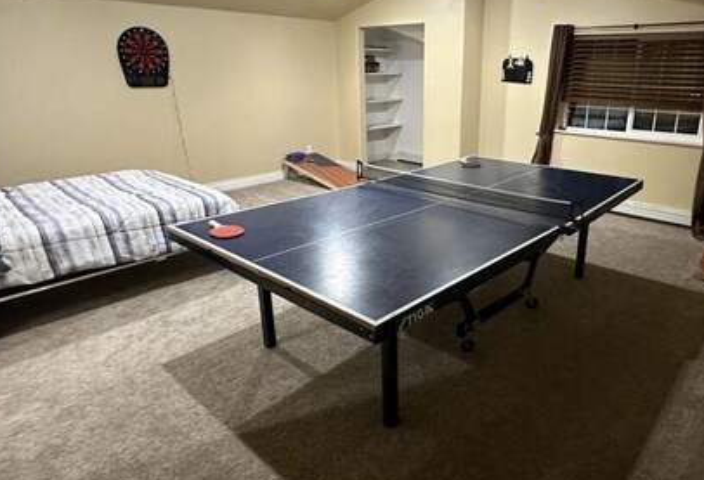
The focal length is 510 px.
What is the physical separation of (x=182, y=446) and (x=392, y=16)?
18.3 feet

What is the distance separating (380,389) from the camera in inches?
95.0

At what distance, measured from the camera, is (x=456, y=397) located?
2.30m

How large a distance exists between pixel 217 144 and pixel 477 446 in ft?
16.9

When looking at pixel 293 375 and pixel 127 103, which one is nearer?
pixel 293 375

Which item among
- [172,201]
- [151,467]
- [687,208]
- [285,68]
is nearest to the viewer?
[151,467]

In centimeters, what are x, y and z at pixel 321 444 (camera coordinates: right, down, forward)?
(-12, 85, 208)

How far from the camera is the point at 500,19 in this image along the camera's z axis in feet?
18.4

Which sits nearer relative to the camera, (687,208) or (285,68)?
(687,208)

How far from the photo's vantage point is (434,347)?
2.73 metres

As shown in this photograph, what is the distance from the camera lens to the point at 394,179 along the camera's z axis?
3470 millimetres

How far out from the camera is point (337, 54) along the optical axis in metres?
7.25

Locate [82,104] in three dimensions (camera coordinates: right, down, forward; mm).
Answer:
(-2486, -1254, 5301)

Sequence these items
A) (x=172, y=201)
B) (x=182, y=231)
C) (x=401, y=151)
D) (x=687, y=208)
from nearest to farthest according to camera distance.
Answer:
(x=182, y=231)
(x=172, y=201)
(x=687, y=208)
(x=401, y=151)

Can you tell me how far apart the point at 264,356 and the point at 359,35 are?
17.2ft

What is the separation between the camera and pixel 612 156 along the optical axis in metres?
4.97

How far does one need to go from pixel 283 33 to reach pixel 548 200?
4858 mm

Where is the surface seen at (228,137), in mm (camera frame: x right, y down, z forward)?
(-1417, -1194, 6384)

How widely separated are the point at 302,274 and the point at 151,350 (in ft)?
4.62

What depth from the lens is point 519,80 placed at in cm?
554

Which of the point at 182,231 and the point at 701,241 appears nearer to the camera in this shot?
the point at 182,231

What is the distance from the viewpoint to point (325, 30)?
23.1 feet

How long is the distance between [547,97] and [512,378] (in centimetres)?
381
